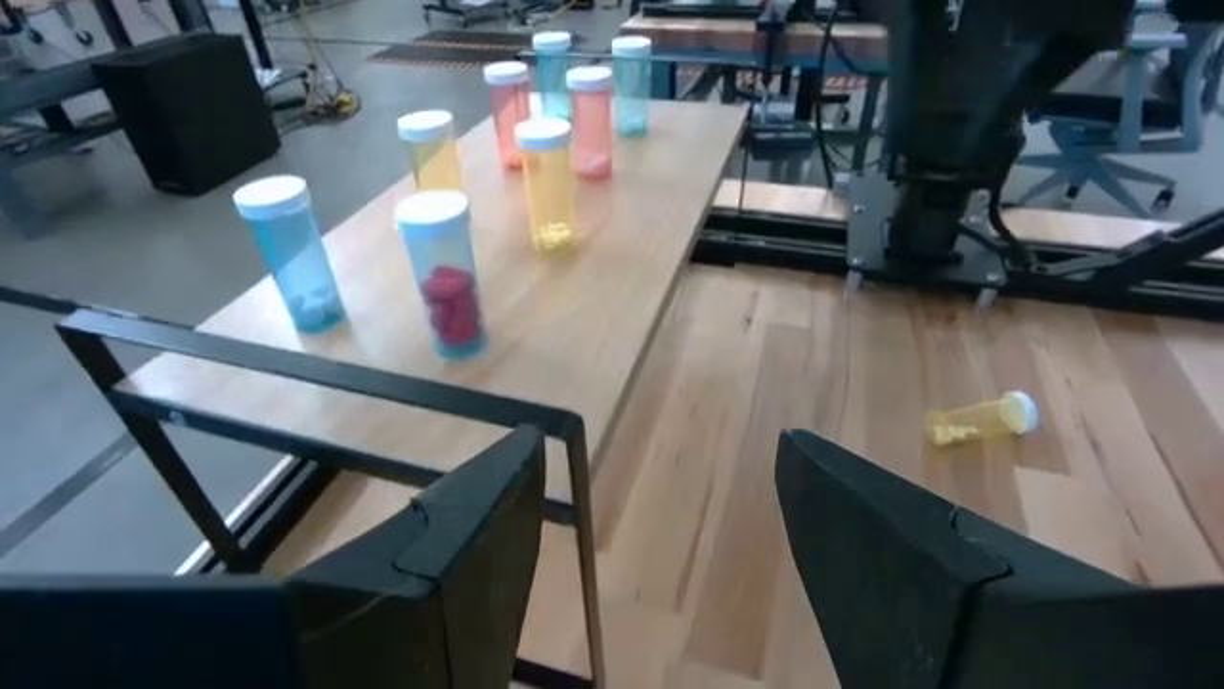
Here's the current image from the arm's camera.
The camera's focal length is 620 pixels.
Prompt: Is the list [the yellow bottle seen at (542,134), the blue-filled bottle seen at (274,200)] already sorted by image x from largest to smallest, with x growing rightward?
Response: Yes.

Prompt: If we cropped this photo down to only its right half, would the blue-filled bottle seen at (274,200) still be in it?
Response: No.

